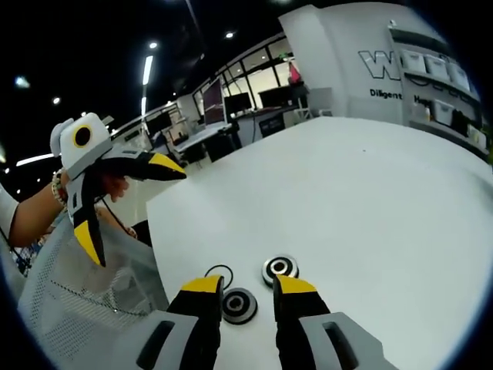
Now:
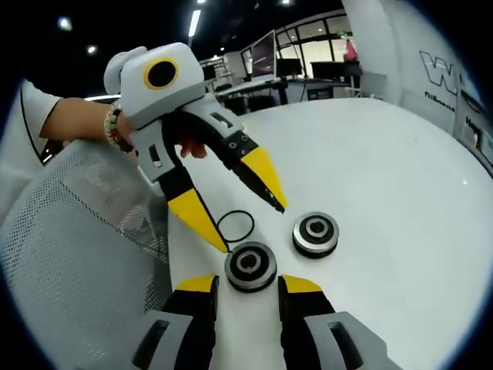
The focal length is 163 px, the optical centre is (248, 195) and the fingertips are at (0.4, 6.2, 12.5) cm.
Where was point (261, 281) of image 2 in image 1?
[247, 314]
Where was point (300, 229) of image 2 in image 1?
[267, 271]
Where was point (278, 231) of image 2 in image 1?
[251, 276]
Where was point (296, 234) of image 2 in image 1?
[265, 275]
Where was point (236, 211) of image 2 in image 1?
[216, 266]
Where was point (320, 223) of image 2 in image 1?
[281, 263]
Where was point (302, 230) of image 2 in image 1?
[268, 271]
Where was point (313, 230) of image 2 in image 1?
[277, 269]
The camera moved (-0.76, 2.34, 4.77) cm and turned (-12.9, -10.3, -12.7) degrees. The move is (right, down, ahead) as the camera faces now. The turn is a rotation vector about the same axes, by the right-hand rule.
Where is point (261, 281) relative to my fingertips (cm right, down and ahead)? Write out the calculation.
Same point in image 1: (247, 314)
Lens distortion: too large to triangulate
Depth by eye: about 10.8 cm
Right of the camera: about 1.0 cm
Down from the camera: about 6.3 cm
From the fingertips = (right, down, depth) - fingertips = (1.0, 6.3, 10.8) - (0.4, 6.2, 12.5) = (0.6, 0.1, -1.7) cm
Between the fingers? yes
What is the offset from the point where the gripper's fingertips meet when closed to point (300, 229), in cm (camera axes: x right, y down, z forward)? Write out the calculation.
Same point in image 1: (267, 271)
Lens distortion: too large to triangulate
Depth by eye: about 13.5 cm
Right of the camera: about 4.5 cm
Down from the camera: about 2.9 cm
From the fingertips = (right, down, depth) - fingertips = (4.5, 2.9, 13.5) - (0.4, 6.2, 12.5) = (4.1, -3.3, 1.0) cm
Between the fingers? no
